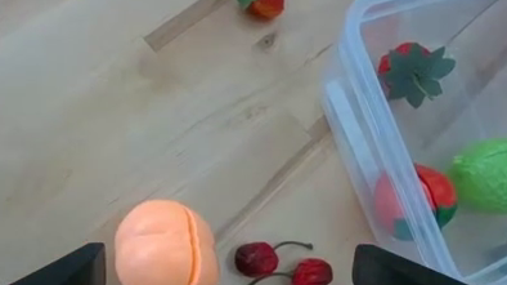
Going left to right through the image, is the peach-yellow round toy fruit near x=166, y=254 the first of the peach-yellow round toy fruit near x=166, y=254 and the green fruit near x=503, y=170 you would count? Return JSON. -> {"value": "yes"}
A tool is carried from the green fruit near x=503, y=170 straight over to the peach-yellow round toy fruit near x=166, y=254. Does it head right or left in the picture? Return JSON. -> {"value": "left"}
